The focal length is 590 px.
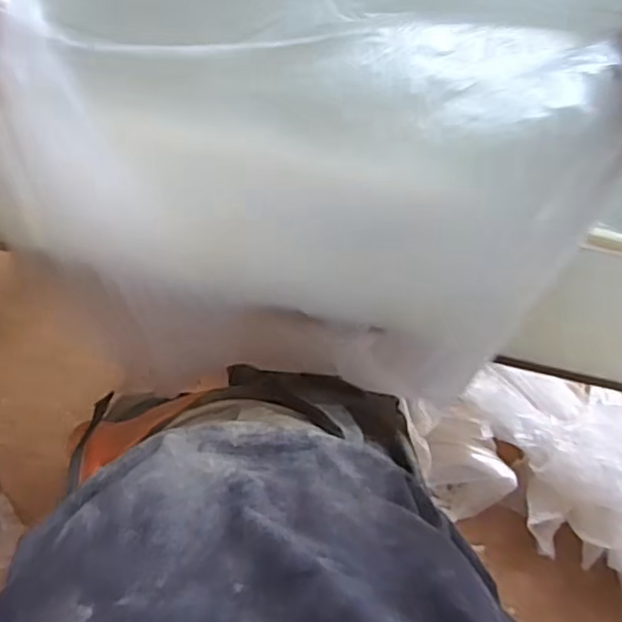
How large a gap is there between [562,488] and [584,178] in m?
1.28

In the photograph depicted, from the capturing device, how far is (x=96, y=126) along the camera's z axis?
391 millimetres

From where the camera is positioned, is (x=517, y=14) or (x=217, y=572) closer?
(x=217, y=572)

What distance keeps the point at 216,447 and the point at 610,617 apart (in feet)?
5.02

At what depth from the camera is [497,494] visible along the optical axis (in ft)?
4.96

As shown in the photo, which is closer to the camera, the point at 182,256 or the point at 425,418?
the point at 182,256

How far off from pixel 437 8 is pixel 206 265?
25.2 centimetres

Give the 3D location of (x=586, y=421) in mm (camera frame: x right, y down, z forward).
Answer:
(573, 210, 1474)

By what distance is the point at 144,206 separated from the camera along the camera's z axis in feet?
1.40

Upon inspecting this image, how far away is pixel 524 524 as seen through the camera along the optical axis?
1546mm

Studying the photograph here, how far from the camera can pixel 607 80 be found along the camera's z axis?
17.11 inches

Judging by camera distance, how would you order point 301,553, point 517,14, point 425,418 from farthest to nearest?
point 425,418, point 517,14, point 301,553

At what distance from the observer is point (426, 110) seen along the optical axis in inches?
15.02

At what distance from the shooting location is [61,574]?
1.022 feet

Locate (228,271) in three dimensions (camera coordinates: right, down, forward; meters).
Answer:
(-0.070, -0.035, 0.469)

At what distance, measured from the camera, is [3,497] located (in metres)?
1.34

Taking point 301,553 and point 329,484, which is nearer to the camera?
point 301,553

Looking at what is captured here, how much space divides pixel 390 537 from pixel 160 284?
0.24 m

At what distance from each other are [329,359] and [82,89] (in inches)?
12.45

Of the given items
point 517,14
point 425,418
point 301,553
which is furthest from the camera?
point 425,418

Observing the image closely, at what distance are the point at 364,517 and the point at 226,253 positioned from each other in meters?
0.20

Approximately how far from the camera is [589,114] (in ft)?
1.38

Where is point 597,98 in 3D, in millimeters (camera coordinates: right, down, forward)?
(194, -153, 426)
